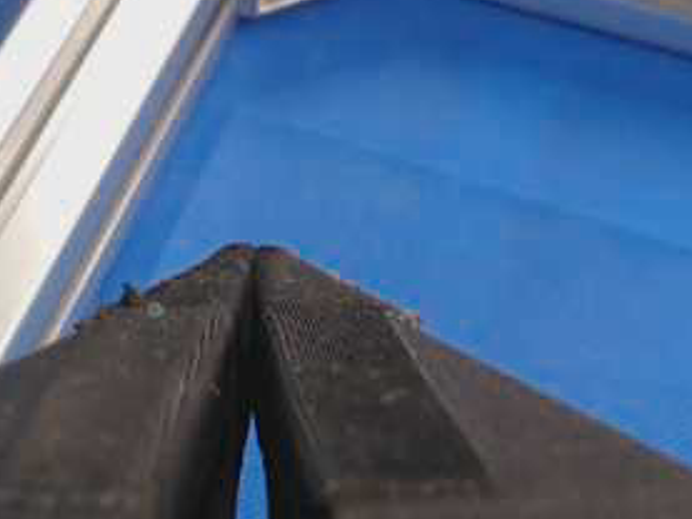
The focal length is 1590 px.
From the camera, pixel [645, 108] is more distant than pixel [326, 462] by 228 mm.
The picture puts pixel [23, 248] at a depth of 243 mm.
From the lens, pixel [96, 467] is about 86 mm away.
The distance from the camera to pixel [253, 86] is 309 mm.
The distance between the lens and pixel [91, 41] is 285 mm.
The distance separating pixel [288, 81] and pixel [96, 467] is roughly 229 mm.
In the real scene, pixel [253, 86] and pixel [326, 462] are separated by 226 mm, point to point.
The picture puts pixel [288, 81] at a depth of 311 mm.
